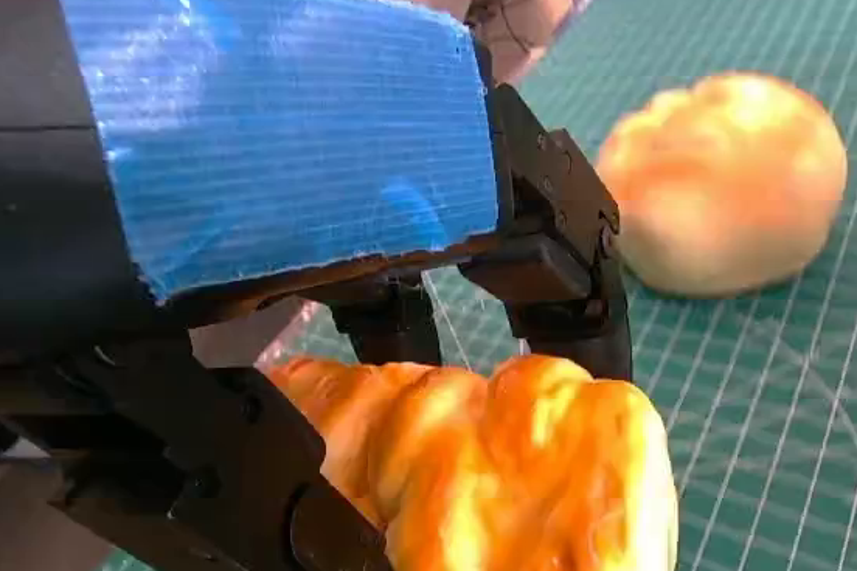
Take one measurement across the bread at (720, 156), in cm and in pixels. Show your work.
Physical size ≈ 6.8 cm
Edges: (703, 79), (751, 288)
Size in pixels = sqrt((751 - 703)^2 + (288 - 79)^2) = 214 px
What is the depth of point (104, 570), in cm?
19.8
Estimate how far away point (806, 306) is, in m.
0.18
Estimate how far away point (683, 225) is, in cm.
17.6
